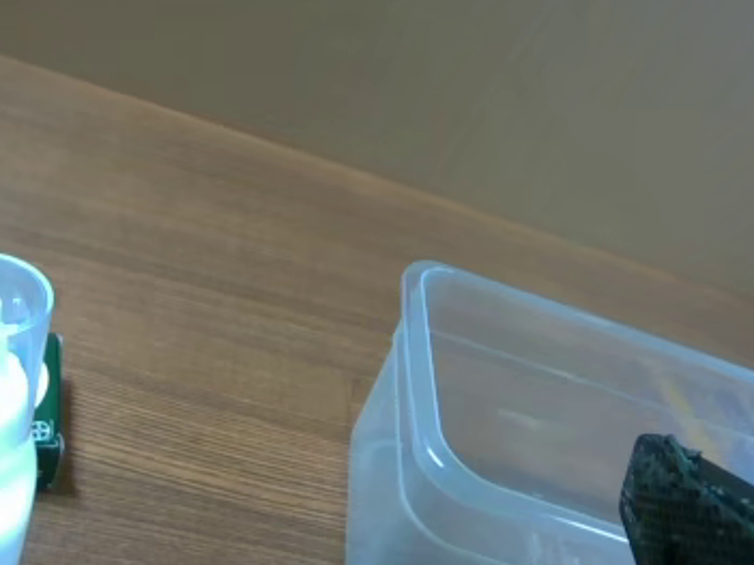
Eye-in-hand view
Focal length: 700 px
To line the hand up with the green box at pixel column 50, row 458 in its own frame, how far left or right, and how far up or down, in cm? In the tool frame, pointing the fingers straight at the green box at pixel column 50, row 458 calls for a shift of 9.1 centimeters to the left and 12.3 centimeters down.
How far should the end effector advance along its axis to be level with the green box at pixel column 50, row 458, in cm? About 12.6 centimeters, forward only.
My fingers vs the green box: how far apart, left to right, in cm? 9.1 centimeters to the left to line up with the green box.
